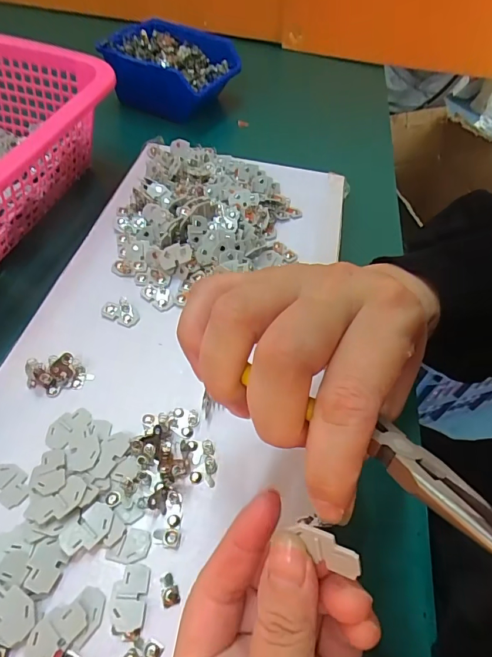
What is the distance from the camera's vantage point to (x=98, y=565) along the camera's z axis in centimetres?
20.4

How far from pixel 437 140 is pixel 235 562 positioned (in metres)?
1.081

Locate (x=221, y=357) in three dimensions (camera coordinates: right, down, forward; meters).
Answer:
(-0.008, 0.010, 0.141)

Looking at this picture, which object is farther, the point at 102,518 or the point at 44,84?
the point at 44,84

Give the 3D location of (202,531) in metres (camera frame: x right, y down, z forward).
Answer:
(-0.022, 0.105, 0.217)

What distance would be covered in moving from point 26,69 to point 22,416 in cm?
34.7

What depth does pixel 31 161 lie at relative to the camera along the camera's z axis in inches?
12.49

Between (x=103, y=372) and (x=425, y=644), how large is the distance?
0.230 metres

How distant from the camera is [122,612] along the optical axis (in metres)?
0.190

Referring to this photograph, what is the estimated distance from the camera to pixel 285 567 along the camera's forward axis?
0.460 feet

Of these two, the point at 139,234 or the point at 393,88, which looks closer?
the point at 139,234

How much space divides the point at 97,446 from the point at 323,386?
6.14 inches

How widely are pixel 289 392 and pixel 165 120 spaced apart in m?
0.485

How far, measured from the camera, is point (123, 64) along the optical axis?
1.514 ft

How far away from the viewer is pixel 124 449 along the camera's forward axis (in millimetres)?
235

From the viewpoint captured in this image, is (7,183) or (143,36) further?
(143,36)

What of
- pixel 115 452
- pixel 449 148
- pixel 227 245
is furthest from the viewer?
pixel 449 148

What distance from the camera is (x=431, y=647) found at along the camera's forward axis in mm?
208

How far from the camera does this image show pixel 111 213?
362mm

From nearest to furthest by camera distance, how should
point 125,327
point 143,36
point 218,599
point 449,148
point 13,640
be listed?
point 218,599 → point 13,640 → point 125,327 → point 143,36 → point 449,148

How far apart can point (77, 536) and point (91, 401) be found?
77 millimetres

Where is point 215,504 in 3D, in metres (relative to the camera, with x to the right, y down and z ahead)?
(-0.017, 0.094, 0.225)

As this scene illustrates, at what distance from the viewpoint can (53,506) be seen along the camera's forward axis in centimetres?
21.1
